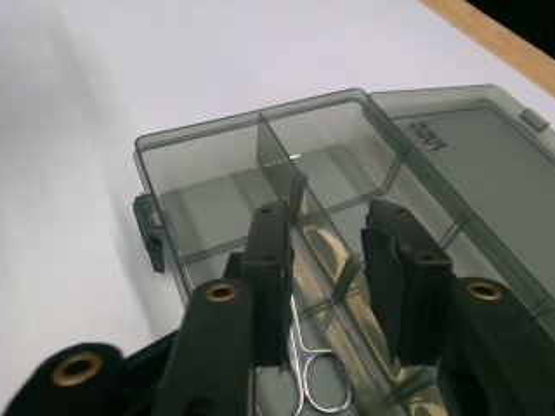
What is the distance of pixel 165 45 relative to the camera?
0.989 feet

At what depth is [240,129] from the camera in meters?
0.201

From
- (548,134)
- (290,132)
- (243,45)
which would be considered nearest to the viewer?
(290,132)

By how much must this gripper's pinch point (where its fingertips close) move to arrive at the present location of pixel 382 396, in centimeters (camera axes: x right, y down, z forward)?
(3.0, 7.3, 4.4)

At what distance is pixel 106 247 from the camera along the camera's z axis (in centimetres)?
19.2

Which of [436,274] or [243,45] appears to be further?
[243,45]

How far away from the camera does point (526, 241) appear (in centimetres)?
20.9

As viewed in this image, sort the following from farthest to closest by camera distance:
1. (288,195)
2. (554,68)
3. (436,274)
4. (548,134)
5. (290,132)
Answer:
(554,68)
(548,134)
(290,132)
(288,195)
(436,274)

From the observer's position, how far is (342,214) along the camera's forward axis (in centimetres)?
21.4

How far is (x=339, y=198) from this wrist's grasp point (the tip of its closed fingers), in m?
0.111

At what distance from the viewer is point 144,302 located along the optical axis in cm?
17.6

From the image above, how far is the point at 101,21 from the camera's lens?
0.314 metres

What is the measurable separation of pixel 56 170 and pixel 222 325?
0.197 m

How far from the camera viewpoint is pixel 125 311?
0.173 m

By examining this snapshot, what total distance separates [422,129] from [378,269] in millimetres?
188

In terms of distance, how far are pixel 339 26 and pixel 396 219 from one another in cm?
30.7

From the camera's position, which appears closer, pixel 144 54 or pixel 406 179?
pixel 406 179

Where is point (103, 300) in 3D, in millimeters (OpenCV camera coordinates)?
(-79, 42, 175)

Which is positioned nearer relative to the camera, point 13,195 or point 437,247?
point 437,247

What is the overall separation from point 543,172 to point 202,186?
0.733 ft

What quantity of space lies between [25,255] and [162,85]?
0.474ft

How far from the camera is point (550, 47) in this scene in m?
1.347

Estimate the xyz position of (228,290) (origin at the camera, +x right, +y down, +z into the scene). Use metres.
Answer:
(-0.009, 0.016, 0.073)

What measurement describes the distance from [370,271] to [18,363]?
0.150m

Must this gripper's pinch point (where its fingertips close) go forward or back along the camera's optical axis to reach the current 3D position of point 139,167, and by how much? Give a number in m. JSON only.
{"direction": "forward", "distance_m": 0.062}

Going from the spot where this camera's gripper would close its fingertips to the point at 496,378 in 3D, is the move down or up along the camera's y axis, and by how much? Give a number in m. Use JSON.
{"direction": "down", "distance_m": 0.018}

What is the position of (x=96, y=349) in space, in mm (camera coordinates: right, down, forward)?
(-30, 23, 63)
